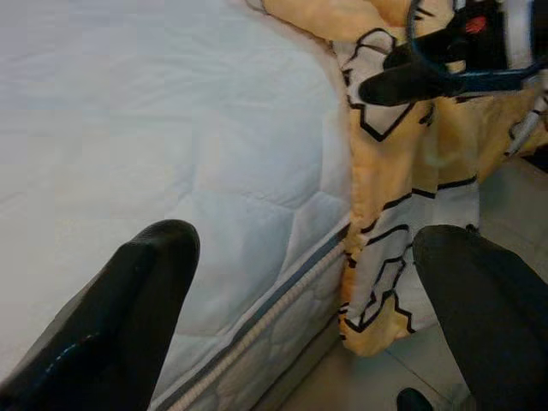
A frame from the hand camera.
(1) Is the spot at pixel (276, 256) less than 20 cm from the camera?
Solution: No
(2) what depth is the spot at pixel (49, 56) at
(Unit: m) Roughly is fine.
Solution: Roughly 0.41 m from the viewpoint.
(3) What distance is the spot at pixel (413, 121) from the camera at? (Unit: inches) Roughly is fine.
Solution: The depth is 13 in.
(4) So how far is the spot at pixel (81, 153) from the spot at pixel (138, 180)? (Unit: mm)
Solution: The distance is about 64 mm.
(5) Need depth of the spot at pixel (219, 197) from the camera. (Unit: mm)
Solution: I'd say 300 mm.
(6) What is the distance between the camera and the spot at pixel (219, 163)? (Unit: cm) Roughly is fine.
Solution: 32 cm.
